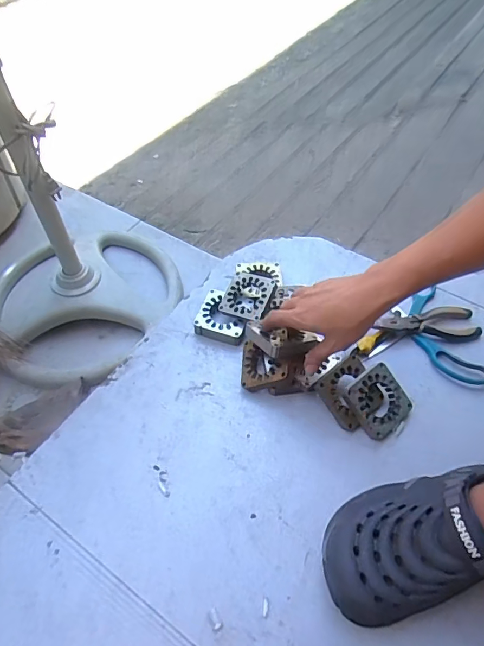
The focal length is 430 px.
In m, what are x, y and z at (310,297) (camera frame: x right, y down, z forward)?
(0.081, -0.031, 0.511)

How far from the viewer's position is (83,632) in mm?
458

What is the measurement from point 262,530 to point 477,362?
38.5 cm

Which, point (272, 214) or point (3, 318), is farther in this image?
point (272, 214)

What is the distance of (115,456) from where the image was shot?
56.0cm

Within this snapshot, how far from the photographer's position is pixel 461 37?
1.865 metres

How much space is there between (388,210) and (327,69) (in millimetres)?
1591

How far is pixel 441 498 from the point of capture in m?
0.451

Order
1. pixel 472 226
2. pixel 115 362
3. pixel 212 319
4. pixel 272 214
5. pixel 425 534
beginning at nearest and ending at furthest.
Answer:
1. pixel 472 226
2. pixel 425 534
3. pixel 212 319
4. pixel 115 362
5. pixel 272 214

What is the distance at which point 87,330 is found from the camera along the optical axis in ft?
2.986

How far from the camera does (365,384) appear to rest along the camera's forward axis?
22.61 inches

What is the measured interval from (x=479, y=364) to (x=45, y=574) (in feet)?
2.003

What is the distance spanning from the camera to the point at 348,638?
0.456 meters

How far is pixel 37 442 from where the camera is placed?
30.08 inches

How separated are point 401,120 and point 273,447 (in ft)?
4.345

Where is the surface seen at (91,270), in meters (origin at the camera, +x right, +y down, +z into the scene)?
(-0.309, -0.111, 0.896)

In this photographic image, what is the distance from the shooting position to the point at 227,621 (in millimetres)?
463

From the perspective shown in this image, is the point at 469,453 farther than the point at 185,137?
No

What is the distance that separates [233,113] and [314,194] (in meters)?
1.154

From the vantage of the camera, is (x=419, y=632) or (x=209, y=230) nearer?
(x=419, y=632)

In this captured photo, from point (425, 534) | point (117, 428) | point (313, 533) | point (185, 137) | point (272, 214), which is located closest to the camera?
point (425, 534)

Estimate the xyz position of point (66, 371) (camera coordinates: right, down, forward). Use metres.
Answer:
(-0.329, 0.089, 0.831)

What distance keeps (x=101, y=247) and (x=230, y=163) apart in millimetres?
811
